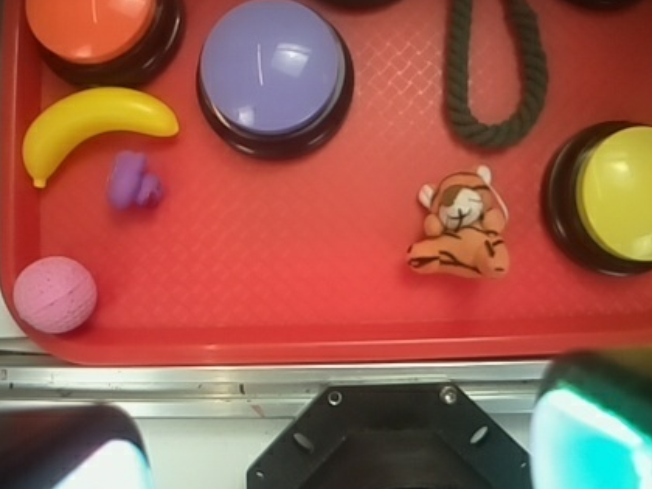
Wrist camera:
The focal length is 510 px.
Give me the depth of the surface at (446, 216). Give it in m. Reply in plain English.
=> Looking through the camera, the surface at (446, 216) is about 0.263 m away.
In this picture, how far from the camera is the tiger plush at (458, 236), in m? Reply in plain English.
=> Relative to the camera, the tiger plush at (458, 236) sits at a depth of 0.264 m.
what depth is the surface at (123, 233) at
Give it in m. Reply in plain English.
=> Along the camera's viewing axis, the surface at (123, 233) is 0.292 m out.
